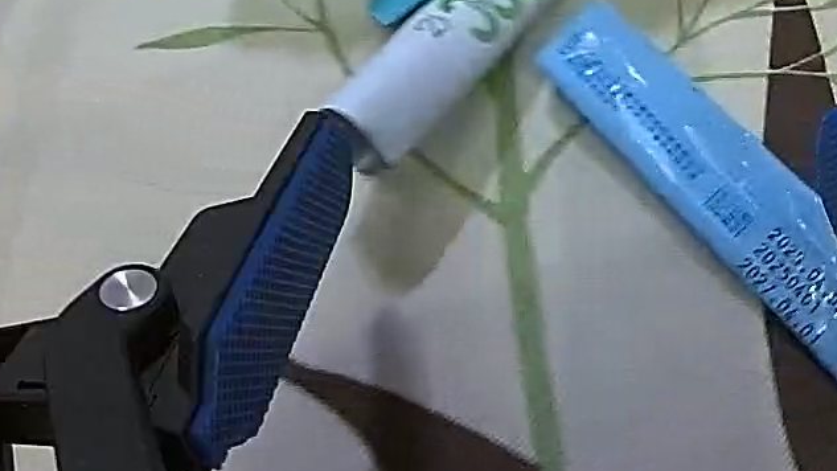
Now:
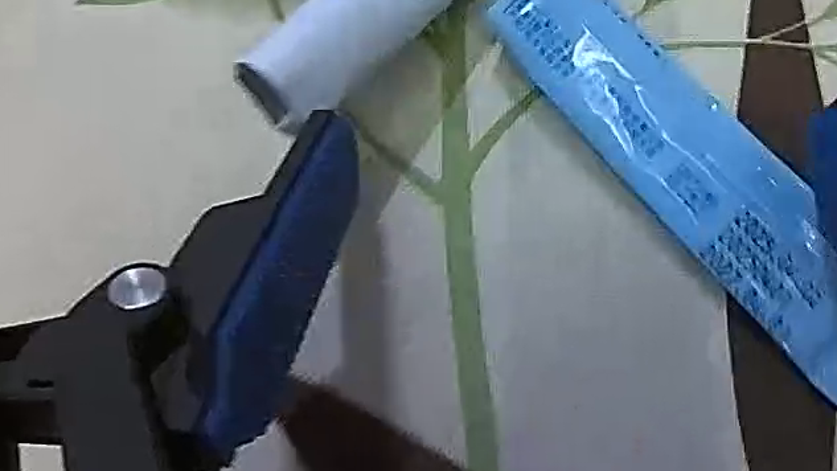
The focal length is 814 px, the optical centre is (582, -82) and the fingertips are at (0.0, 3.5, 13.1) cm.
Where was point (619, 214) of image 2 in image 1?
[664, 233]
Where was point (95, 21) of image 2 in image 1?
[155, 64]
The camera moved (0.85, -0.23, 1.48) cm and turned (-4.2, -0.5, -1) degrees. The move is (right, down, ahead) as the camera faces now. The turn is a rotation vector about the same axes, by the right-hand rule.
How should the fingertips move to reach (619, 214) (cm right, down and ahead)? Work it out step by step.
Same point in image 1: (664, 233)
Lens distortion: too large to triangulate
Depth: about 12.3 cm
Right of the camera: about 0.6 cm
Down from the camera: about 4.7 cm
From the fingertips = (right, down, depth) - fingertips = (0.6, 4.7, 12.3) - (0.0, 3.5, 13.1) = (0.6, 1.2, -0.8) cm
If I closed now, would that point be between the fingertips? yes
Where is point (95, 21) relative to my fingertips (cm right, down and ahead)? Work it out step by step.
Same point in image 1: (155, 64)
Lens distortion: too large to triangulate
Depth: about 14.0 cm
Right of the camera: about -9.7 cm
Down from the camera: about 2.1 cm
From the fingertips = (right, down, depth) - fingertips = (-9.7, 2.1, 14.0) - (0.0, 3.5, 13.1) = (-9.7, -1.4, 0.9) cm
If I closed now, would that point be between the fingertips? no
